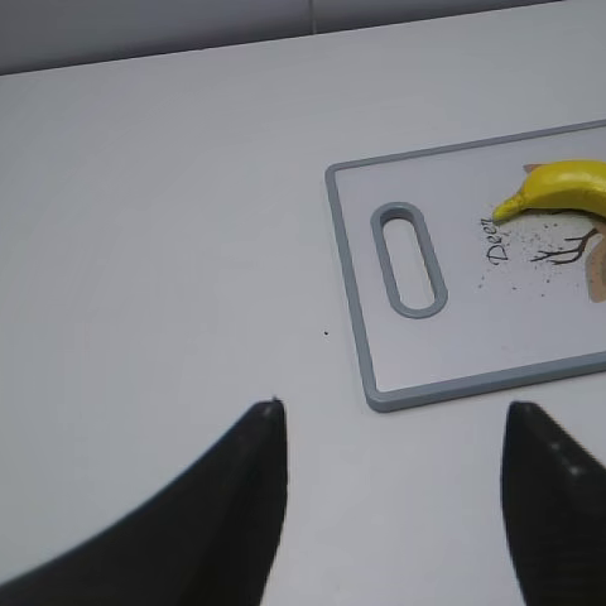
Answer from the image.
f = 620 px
Looking down the gripper's axis, the fingertips are behind the board at (481, 368) by 0.242 m.
Depth-wise, along the approach, the slotted grey handle at (408, 259) lies in front of the fingers by 0.325 m.
